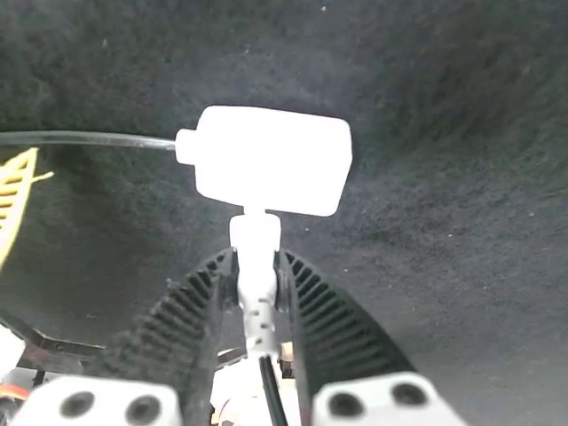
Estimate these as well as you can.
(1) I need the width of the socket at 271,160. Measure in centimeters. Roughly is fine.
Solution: 3cm or so.
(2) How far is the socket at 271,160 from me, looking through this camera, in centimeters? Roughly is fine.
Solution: 13cm.
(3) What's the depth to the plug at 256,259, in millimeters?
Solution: Roughly 128mm.
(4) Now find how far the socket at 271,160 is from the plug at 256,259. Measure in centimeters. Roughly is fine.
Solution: They're about 3cm apart.
